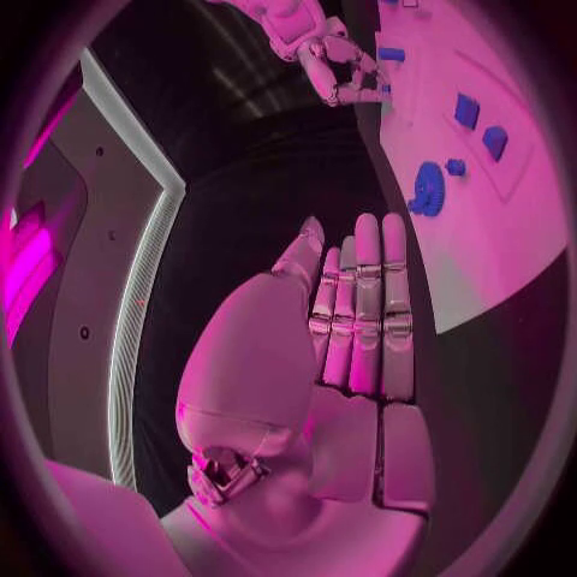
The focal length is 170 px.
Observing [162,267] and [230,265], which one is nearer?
[230,265]

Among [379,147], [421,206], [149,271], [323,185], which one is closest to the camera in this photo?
[421,206]

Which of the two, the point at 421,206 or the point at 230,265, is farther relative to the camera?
the point at 230,265

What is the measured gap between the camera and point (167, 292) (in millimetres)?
936

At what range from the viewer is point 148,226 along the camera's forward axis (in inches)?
40.57

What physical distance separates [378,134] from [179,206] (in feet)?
5.18

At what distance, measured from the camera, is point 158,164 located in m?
1.06

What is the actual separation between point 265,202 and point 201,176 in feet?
3.01

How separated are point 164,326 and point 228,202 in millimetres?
780

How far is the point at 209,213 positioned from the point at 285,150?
617mm

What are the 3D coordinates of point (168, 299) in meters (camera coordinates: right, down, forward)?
(-0.815, 0.063, 0.911)

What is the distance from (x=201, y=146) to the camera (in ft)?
3.31

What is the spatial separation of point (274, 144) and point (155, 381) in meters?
1.51

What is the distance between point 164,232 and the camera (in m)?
1.12

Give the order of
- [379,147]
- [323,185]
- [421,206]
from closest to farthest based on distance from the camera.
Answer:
[421,206] < [379,147] < [323,185]

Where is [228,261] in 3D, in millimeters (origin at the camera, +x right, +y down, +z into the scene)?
(-322, -112, 810)

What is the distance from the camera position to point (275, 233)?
761 mm

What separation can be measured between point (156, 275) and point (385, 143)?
1.52 m

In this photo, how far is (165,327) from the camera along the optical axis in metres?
0.86

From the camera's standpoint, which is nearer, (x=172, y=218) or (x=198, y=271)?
(x=198, y=271)

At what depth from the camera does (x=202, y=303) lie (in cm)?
79.4

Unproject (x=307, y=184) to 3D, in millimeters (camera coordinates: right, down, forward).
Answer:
(86, -437, 789)

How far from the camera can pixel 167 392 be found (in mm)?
725
